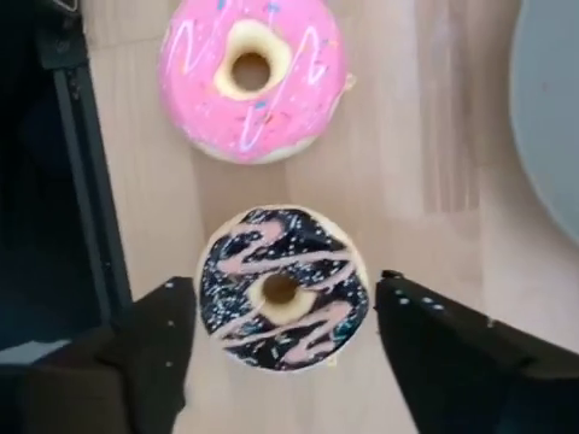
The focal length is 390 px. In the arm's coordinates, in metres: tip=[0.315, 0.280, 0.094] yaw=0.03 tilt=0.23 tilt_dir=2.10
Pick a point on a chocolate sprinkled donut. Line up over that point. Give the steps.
Chocolate sprinkled donut: pixel (281, 268)
Where the gripper would land: (287, 238)
Error right in the image ≈ -0.002 m
Error up in the image ≈ -0.014 m
Image right, in the arm's axes = (cos(yaw), sin(yaw)) = (cos(0.03), sin(0.03)) = (1.000, 0.030)
Image up, in the arm's axes = (-sin(yaw), cos(yaw)) = (-0.030, 1.000)
Move = error right × image right + error up × image up = -0.002 × (1.000, 0.030) + (-0.014) × (-0.030, 1.000) = (-0.002, -0.014) m
Goal = tip + move = (0.315, 0.280) + (-0.002, -0.014) = (0.313, 0.266) m
Distance to move = √((-0.002)² + (-0.014)²) = 0.014 m
Lined up already (within 0.02 m)? 0.014 < 0.02, so yes
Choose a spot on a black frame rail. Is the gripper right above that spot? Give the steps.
Black frame rail: pixel (89, 181)
Where the gripper would land: (287, 238)
Error right in the image ≈ -0.104 m
Error up in the image ≈ 0.022 m
Image right, in the arm's axes = (cos(yaw), sin(yaw)) = (cos(0.03), sin(0.03)) = (1.000, 0.030)
Image up, in the arm's axes = (-sin(yaw), cos(yaw)) = (-0.030, 1.000)
Move = error right × image right + error up × image up = -0.104 × (1.000, 0.030) + 0.022 × (-0.030, 1.000) = (-0.105, 0.019) m
Goal = tip + move = (0.315, 0.280) + (-0.105, 0.019) = (0.210, 0.299) m
Distance to move = √((-0.105)² + 0.019²) = 0.107 m
Lined up (within 0.02 m)? 0.107 ≥ 0.02, so no
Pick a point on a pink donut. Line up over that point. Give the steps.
Pink donut: pixel (252, 72)
Where the gripper would land: (287, 238)
Error right in the image ≈ -0.017 m
Error up in the image ≈ 0.072 m
Image right, in the arm's axes = (cos(yaw), sin(yaw)) = (cos(0.03), sin(0.03)) = (1.000, 0.030)
Image up, in the arm's axes = (-sin(yaw), cos(yaw)) = (-0.030, 1.000)
Move = error right × image right + error up × image up = -0.017 × (1.000, 0.030) + 0.072 × (-0.030, 1.000) = (-0.019, 0.071) m
Goal = tip + move = (0.315, 0.280) + (-0.019, 0.071) = (0.296, 0.351) m
Distance to move = √((-0.019)² + 0.071²) = 0.073 m
Lined up already (within 0.02 m)? 0.073 ≥ 0.02, so no
